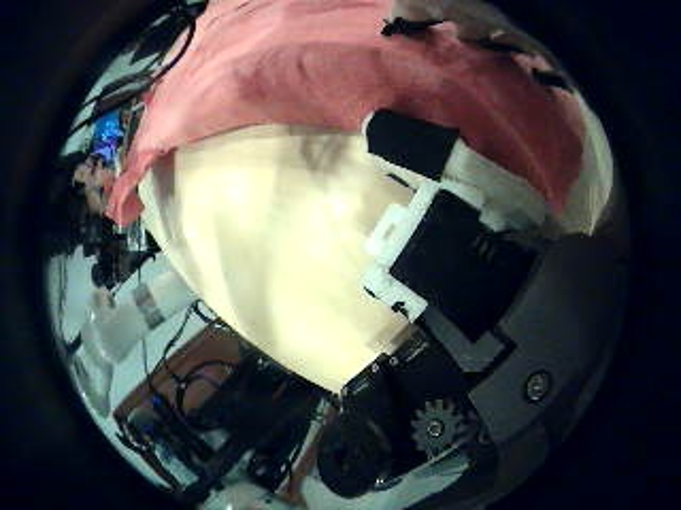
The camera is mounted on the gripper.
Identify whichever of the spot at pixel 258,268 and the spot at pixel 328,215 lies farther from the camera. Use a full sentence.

Out of the spot at pixel 258,268 and the spot at pixel 328,215, the one further from the camera is the spot at pixel 258,268.

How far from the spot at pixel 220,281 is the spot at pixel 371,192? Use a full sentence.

The distance from the spot at pixel 371,192 to the spot at pixel 220,281 is 0.178 m.

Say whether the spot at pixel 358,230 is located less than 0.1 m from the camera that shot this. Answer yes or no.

Yes

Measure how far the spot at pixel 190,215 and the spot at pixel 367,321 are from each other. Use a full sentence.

In the real scene, the spot at pixel 190,215 and the spot at pixel 367,321 are separated by 0.199 m, point to point.

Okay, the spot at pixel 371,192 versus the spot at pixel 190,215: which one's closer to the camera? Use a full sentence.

Weighing the spot at pixel 371,192 against the spot at pixel 190,215 for camera distance, the nearer is the spot at pixel 371,192.

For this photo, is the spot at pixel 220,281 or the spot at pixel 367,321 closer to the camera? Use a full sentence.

Depth-wise, of the spot at pixel 220,281 and the spot at pixel 367,321, the nearer is the spot at pixel 367,321.

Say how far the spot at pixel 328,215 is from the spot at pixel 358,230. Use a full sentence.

The spot at pixel 328,215 and the spot at pixel 358,230 sit about 0.016 m from each other.

